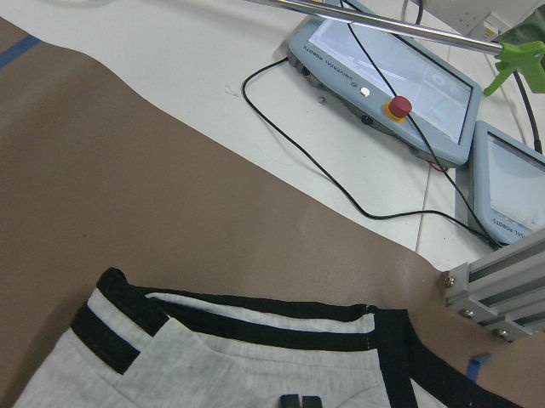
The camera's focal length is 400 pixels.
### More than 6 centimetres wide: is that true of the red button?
no

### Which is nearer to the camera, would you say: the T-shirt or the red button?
Pretty sure it's the T-shirt.

